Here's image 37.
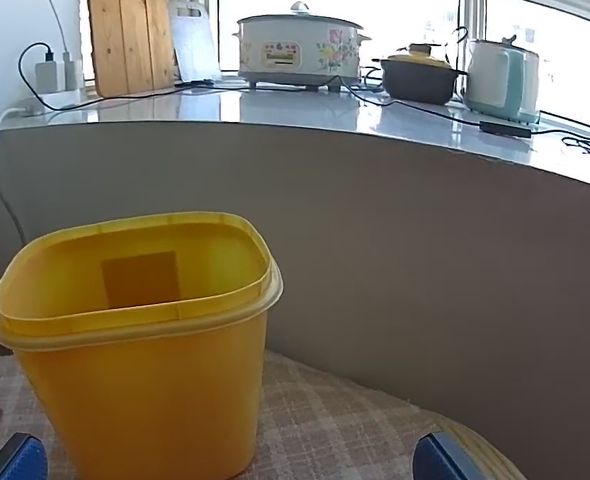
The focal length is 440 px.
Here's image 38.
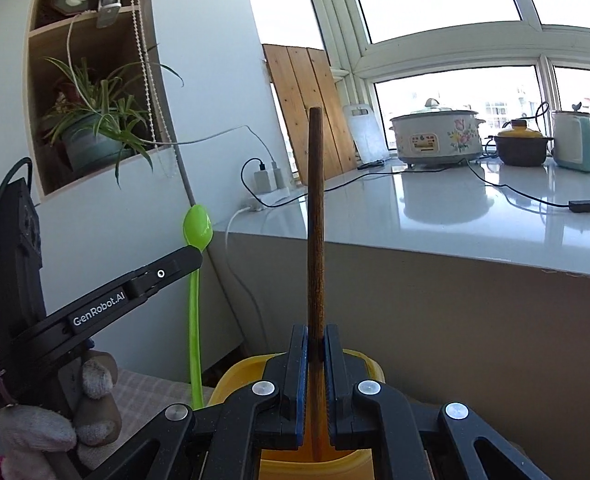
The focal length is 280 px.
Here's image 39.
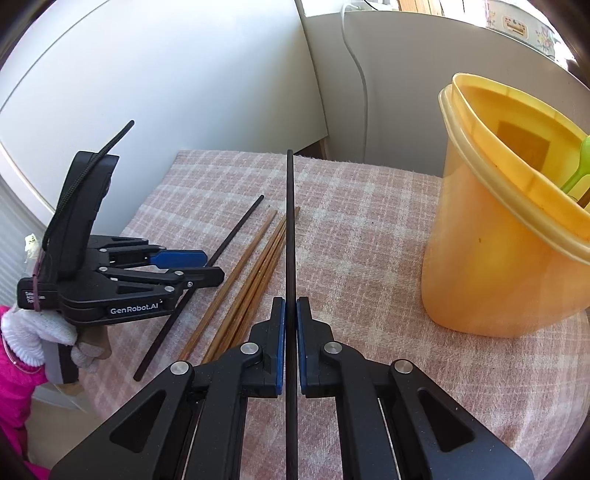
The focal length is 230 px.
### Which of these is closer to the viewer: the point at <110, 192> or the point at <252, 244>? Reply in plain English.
For the point at <110, 192> versus the point at <252, 244>, closer to the camera is the point at <252, 244>.

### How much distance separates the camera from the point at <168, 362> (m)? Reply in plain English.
In this image, the depth of the point at <168, 362> is roughly 0.166m.

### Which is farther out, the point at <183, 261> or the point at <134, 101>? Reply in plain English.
Of the point at <183, 261> and the point at <134, 101>, the one farther from the camera is the point at <134, 101>.

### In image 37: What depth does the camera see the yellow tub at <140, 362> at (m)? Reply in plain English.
The yellow tub at <140, 362> is at a depth of 0.169m.

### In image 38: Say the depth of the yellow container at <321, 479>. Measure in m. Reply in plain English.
The distance from the camera to the yellow container at <321, 479> comes out to 0.136m.

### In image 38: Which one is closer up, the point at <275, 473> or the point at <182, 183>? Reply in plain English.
Of the two, the point at <275, 473> and the point at <182, 183>, the one nearest the camera is the point at <275, 473>.

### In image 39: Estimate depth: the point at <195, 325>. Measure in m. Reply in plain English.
Relative to the camera, the point at <195, 325> sits at a depth of 0.182m.

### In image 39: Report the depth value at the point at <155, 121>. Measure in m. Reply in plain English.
The estimated depth of the point at <155, 121> from the camera is 0.297m.

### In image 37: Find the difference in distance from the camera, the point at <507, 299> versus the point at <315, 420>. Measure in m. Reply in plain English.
With the point at <315, 420> set to zero depth, the point at <507, 299> sits at 0.045m.

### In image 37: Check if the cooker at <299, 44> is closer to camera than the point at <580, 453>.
nope

